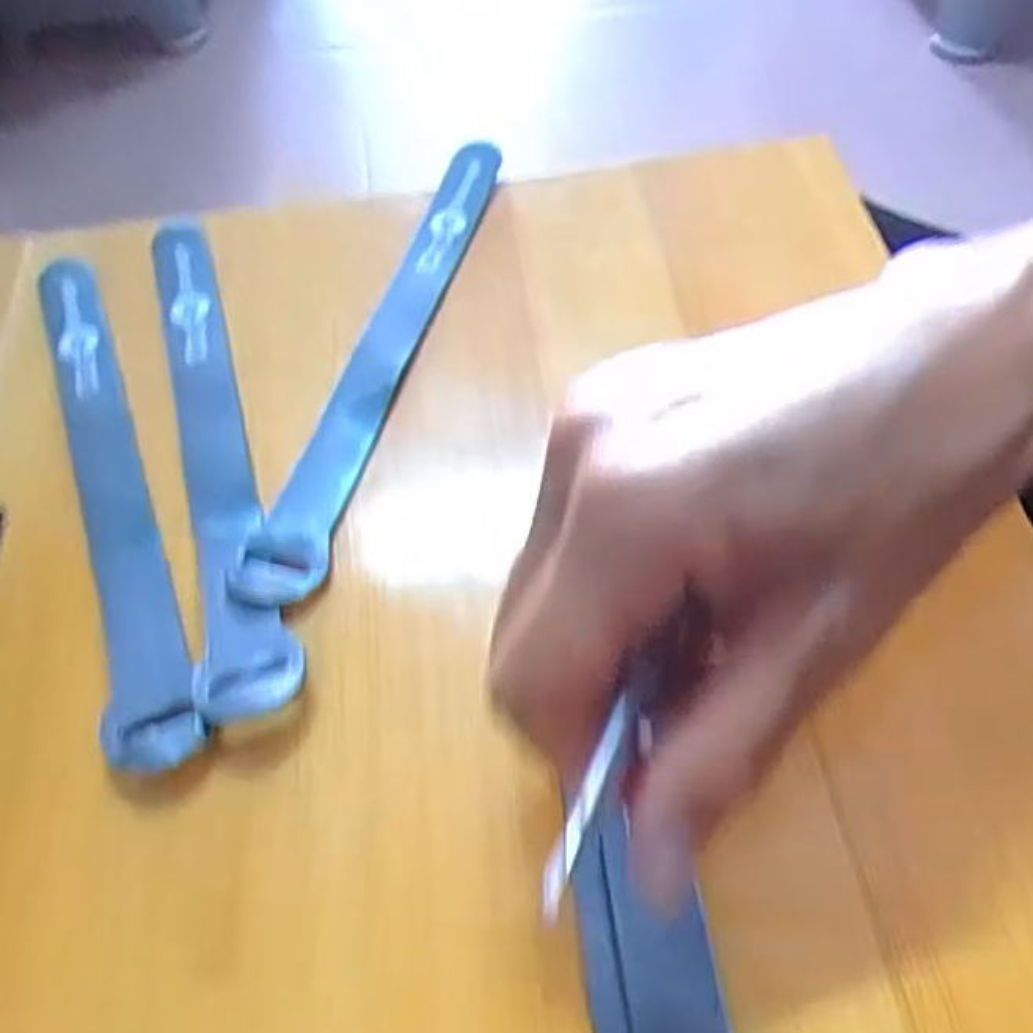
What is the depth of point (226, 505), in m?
0.27
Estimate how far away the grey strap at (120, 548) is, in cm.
27.0
